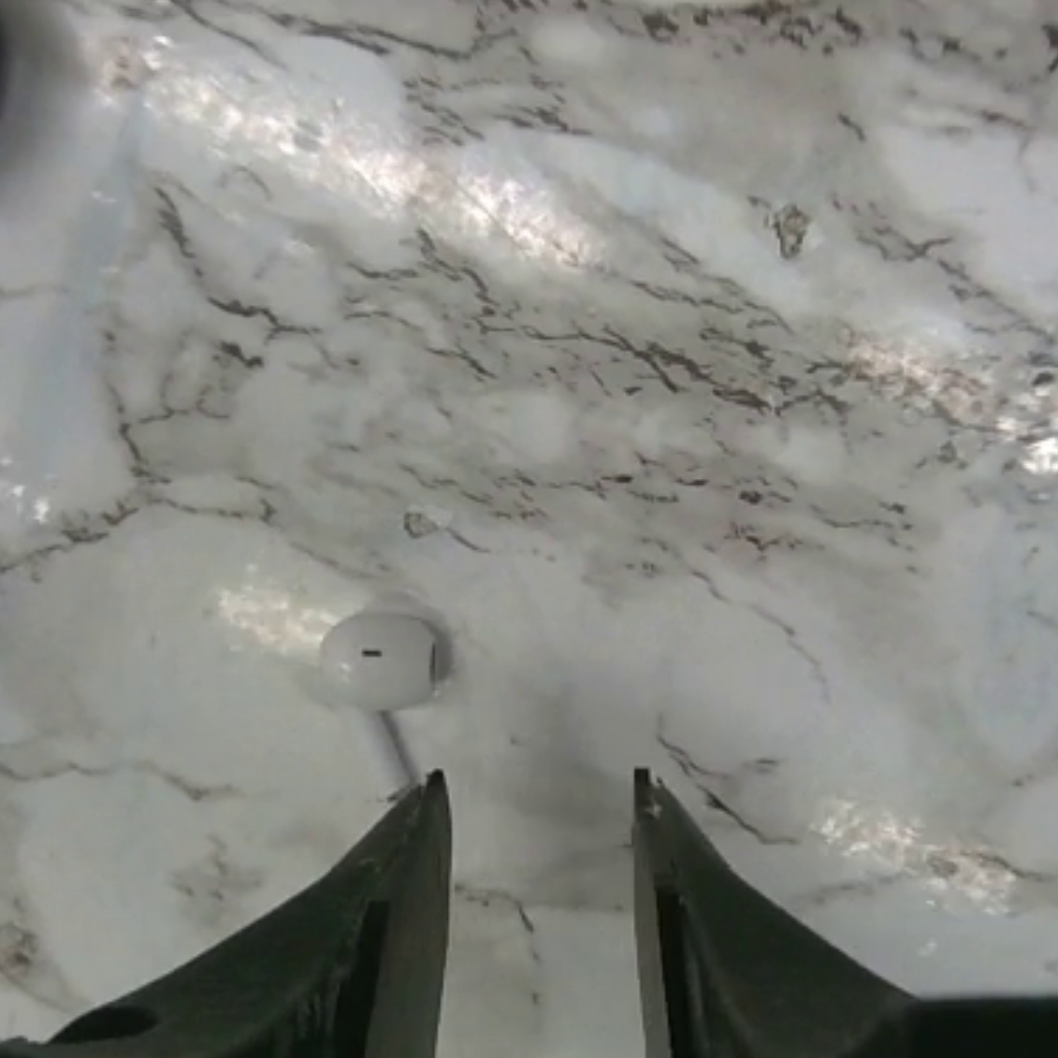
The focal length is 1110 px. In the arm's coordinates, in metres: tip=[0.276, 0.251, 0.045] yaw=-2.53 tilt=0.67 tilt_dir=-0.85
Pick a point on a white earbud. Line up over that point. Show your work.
White earbud: pixel (383, 652)
Where the gripper would land: (564, 753)
Gap right in the image ≈ -0.029 m
Gap up in the image ≈ 0.016 m
Image right, in the arm's axes = (cos(yaw), sin(yaw)) = (cos(-2.53), sin(-2.53)) = (-0.819, -0.574)
Image up, in the arm's axes = (-sin(yaw), cos(yaw)) = (0.574, -0.819)
Move = gap right × image right + gap up × image up = -0.029 × (-0.819, -0.574) + 0.016 × (0.574, -0.819) = (0.033, 0.004) m
Goal = tip + move = (0.276, 0.251) + (0.033, 0.004) = (0.309, 0.255) m
Distance to move = √(0.033² + 0.004²) = 0.033 m
Already lined up (within 0.02 m)? 0.033 ≥ 0.02, so no
